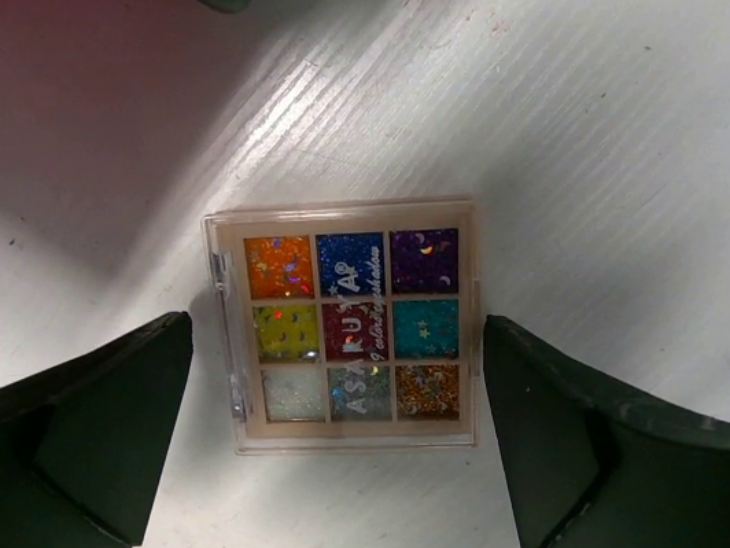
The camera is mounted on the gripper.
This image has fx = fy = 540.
Determine whether the point at column 18, row 536 or the point at column 701, row 36 is closer to the camera.
The point at column 18, row 536.
Determine whether the point at column 417, row 515 or the point at column 497, row 186 is closer to the camera.
The point at column 497, row 186.
Determine whether the point at column 163, row 125 or the point at column 214, row 371 is closer to the camera.
The point at column 163, row 125.
The point at column 482, row 297 is less than 20 centimeters from camera, true? True or false?
True.
Length of the straight line joining the point at column 482, row 297 and the point at column 497, row 186?
~3.0 centimeters.
Calculate the distance from the point at column 18, row 536 to the point at column 417, row 515.
~12.3 centimeters.
